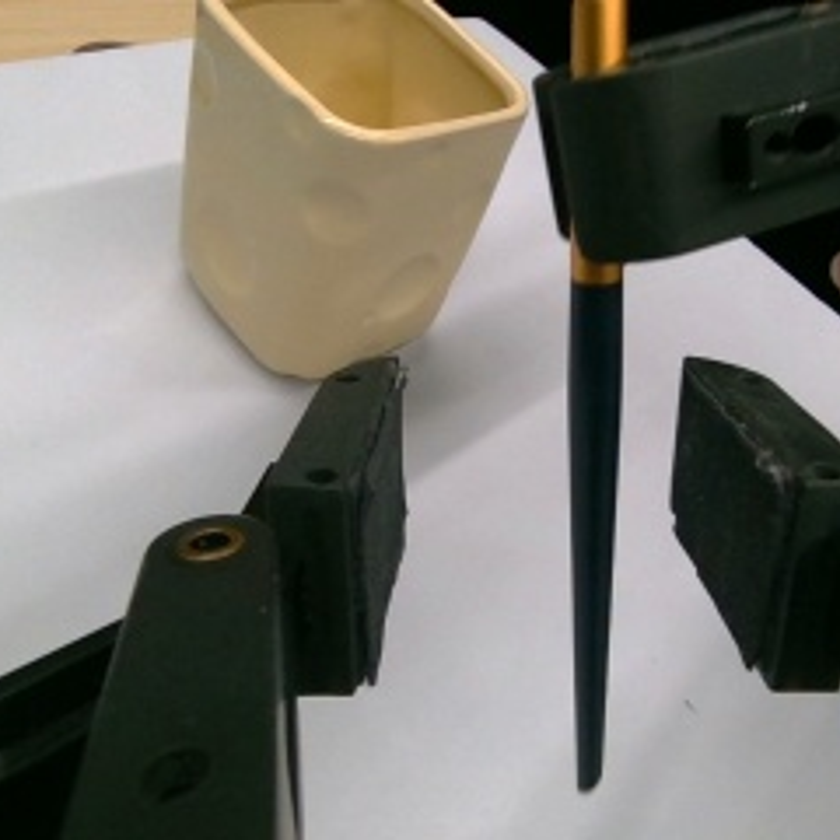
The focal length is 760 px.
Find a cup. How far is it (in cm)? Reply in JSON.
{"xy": [365, 166], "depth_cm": 20.3}
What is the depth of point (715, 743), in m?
0.253
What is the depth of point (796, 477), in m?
0.080
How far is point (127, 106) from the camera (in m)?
0.338
